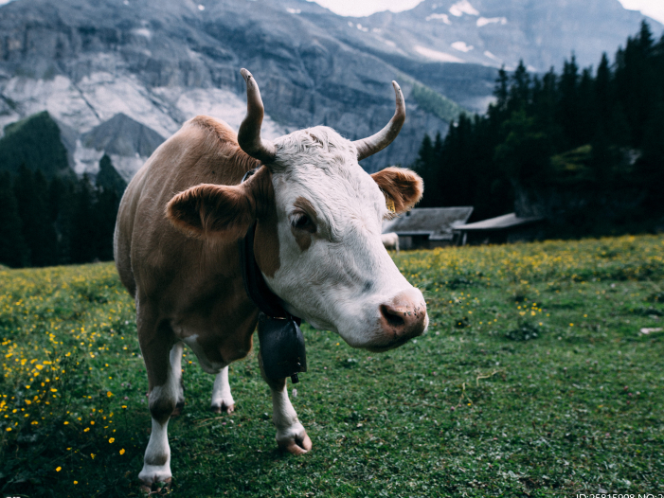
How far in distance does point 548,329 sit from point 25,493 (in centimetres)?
718

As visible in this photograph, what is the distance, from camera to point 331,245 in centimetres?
246

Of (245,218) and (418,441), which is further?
(418,441)

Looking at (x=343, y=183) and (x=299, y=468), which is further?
(x=299, y=468)

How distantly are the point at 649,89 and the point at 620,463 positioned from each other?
59.6m

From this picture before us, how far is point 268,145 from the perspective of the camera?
2.64m

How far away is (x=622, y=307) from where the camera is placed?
27.2 ft

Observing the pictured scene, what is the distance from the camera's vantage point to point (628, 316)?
7.81 meters

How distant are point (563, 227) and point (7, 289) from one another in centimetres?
4437

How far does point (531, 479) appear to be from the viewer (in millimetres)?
3354

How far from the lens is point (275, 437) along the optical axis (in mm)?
4150

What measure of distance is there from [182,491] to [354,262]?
2439mm

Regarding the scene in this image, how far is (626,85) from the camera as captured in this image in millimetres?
52196

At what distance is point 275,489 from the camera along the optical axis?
332 cm

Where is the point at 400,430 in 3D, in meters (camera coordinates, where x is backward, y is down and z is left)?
(-4.14, 1.70, -0.63)

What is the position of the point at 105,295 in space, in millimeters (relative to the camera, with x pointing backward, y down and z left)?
(-11555, 1288, 6235)

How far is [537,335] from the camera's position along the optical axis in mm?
6969

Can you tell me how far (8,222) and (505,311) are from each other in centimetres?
6034

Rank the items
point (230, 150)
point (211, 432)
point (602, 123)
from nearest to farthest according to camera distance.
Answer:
point (230, 150) → point (211, 432) → point (602, 123)

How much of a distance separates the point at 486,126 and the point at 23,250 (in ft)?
212

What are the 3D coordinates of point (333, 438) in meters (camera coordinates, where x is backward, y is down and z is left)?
(-4.02, 1.75, -0.01)

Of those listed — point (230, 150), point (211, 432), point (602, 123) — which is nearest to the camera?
point (230, 150)

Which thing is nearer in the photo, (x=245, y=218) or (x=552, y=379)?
(x=245, y=218)
